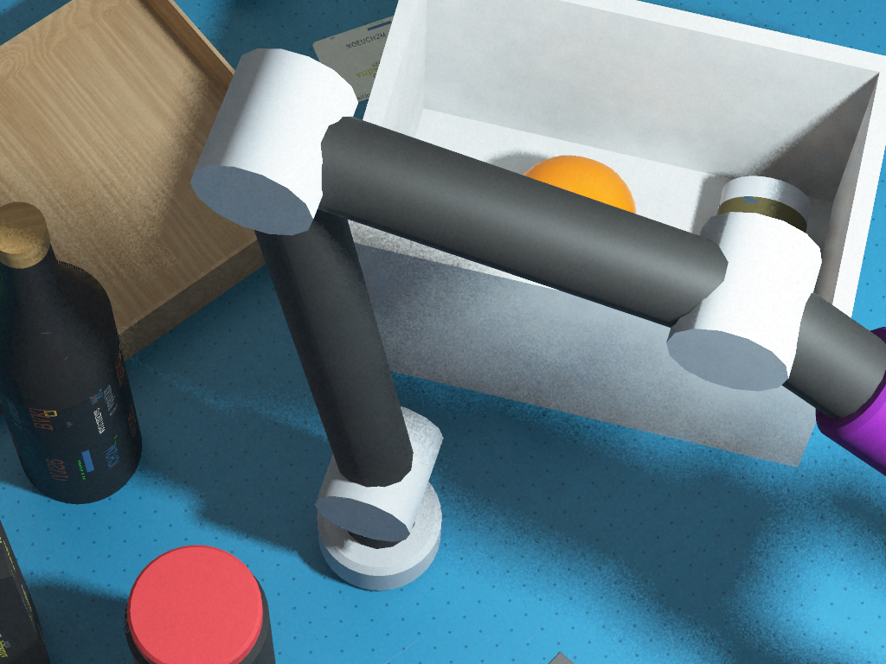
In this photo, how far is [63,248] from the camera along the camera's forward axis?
1.605m

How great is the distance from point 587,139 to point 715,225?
49.9cm

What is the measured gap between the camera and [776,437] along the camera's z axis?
152.5cm

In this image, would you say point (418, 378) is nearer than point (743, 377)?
No

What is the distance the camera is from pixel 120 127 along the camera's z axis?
164.3cm

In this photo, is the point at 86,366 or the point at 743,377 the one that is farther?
the point at 86,366

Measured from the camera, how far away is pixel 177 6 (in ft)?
5.378

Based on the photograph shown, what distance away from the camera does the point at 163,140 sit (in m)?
1.640

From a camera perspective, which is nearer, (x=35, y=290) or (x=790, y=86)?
(x=35, y=290)

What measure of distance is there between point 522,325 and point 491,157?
8.03 inches

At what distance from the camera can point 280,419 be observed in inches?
61.52

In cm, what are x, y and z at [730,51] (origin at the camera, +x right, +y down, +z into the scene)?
(17.3, -16.9, 150.0)

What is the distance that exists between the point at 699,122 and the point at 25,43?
1.455 ft

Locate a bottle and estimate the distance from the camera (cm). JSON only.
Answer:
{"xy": [61, 368], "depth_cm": 136.2}

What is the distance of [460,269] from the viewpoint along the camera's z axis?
1.422 meters

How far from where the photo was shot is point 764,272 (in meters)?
1.123

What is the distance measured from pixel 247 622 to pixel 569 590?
0.817ft

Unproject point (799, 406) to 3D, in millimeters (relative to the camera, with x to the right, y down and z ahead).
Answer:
(211, 44, 1476)
